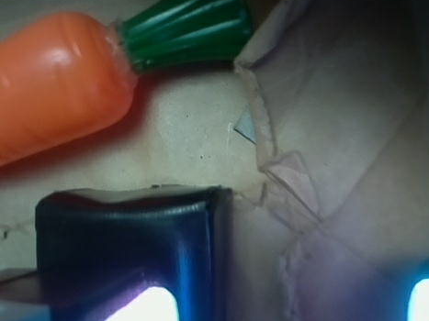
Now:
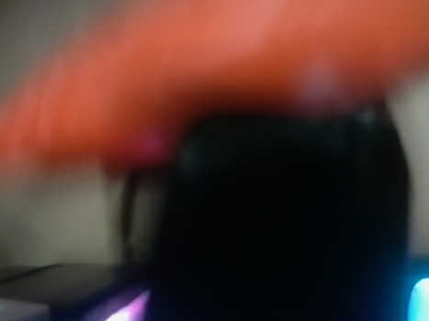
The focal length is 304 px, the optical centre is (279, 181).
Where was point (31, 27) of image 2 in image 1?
out of view
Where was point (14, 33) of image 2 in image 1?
out of view
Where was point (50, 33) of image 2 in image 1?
out of view
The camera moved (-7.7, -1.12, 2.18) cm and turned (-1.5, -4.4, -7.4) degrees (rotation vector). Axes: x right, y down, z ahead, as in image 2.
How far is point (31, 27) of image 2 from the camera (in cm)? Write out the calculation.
Match in image 1: out of view, so can't triangulate
Depth: about 7.1 cm
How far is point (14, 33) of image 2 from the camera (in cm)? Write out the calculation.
Match in image 1: out of view, so can't triangulate
Depth: about 7.0 cm
